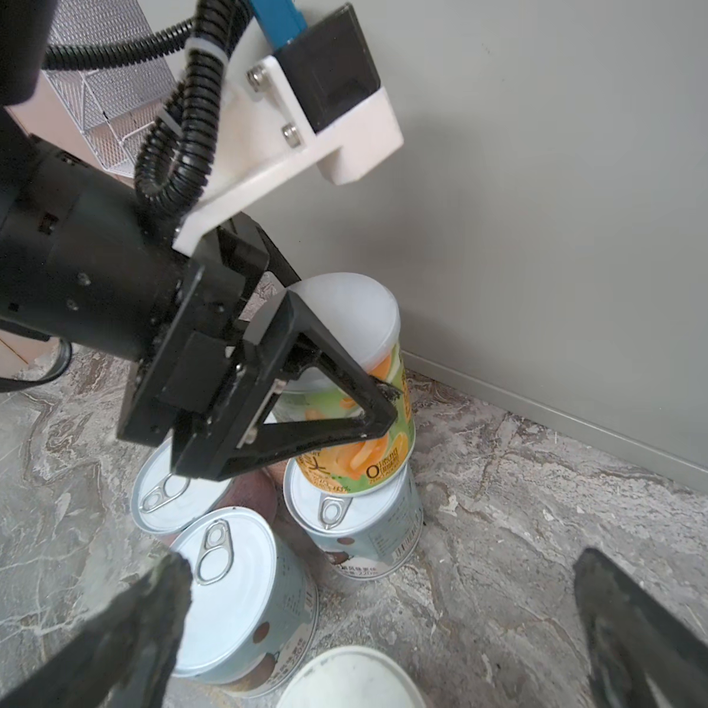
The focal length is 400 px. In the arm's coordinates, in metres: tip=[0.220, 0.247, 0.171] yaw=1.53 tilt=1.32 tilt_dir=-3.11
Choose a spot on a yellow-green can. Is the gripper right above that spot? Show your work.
Yellow-green can: at (371, 465)
Where the gripper would land: (454, 700)
Offset right in the picture ≈ -0.019 m
Offset up in the picture ≈ 0.075 m
Picture right, in the arm's axes = (cos(yaw), sin(yaw)) = (cos(1.53), sin(1.53)) = (0.041, 0.999)
Picture up, in the arm's axes = (-sin(yaw), cos(yaw)) = (-0.999, 0.041)
Move = offset right · picture right + offset up · picture up = -0.019 · (0.041, 0.999) + 0.075 · (-0.999, 0.041) = (-0.076, -0.016) m
Goal = tip + move = (0.220, 0.247) + (-0.076, -0.016) = (0.144, 0.231) m
Length of the move = √((-0.076)² + (-0.016)²) = 0.078 m
Lined up (within 0.02 m)? 0.078 ≥ 0.02, so no
